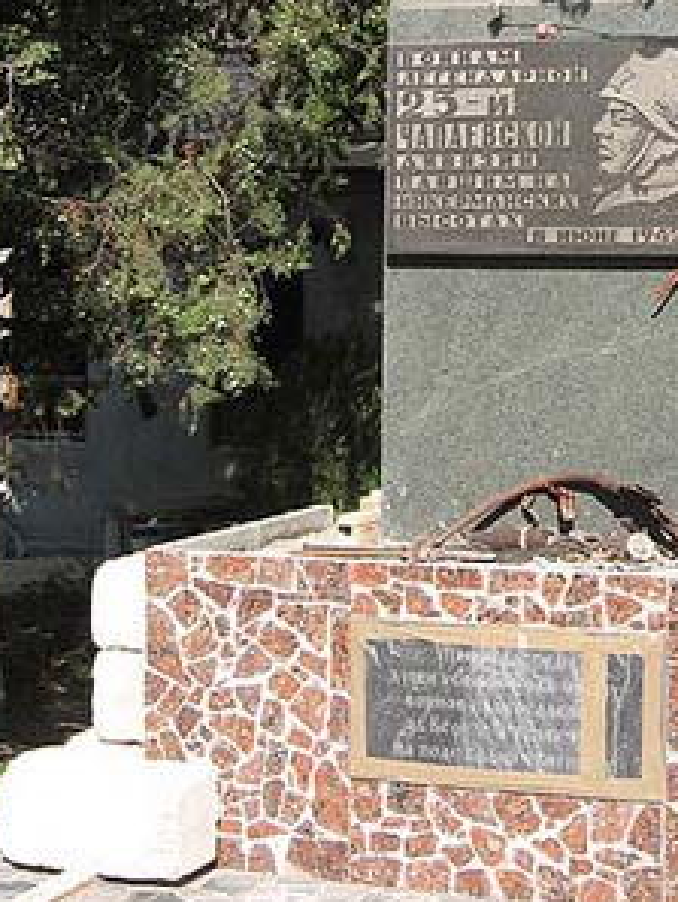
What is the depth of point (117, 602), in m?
6.910
